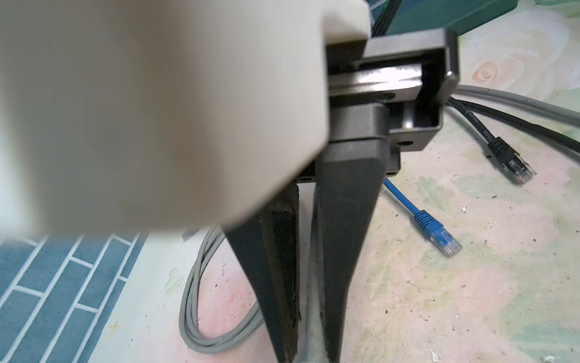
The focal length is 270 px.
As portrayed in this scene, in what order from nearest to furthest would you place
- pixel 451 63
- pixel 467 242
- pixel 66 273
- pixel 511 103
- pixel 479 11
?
pixel 451 63 < pixel 467 242 < pixel 511 103 < pixel 479 11 < pixel 66 273

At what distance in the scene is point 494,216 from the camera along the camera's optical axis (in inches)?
7.89

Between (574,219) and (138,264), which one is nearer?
(574,219)

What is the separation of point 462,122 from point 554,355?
202 millimetres

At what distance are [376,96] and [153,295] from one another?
0.465 m

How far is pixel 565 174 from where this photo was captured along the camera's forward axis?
0.622ft

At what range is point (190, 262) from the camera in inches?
16.57

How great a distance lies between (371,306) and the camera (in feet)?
0.710

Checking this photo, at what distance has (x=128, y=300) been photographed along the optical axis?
18.40 inches

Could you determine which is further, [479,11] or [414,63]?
[479,11]

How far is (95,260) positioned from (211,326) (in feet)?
1.065

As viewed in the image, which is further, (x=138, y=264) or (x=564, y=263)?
(x=138, y=264)

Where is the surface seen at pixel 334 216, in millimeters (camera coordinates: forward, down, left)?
(82, 11, -14)

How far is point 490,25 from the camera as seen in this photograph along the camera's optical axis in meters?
0.326

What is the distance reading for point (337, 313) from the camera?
88 millimetres

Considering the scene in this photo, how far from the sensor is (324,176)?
81 millimetres

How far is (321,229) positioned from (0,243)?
0.556m

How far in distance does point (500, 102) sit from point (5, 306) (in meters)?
0.681

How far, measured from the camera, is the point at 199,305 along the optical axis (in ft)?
1.163

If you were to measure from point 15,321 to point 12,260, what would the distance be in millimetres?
84

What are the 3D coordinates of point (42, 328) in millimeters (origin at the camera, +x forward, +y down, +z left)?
(431, 216, 387)

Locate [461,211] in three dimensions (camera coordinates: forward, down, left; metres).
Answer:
(0.218, 0.025, -0.147)

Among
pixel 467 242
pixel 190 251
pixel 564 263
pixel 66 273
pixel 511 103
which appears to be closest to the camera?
pixel 564 263
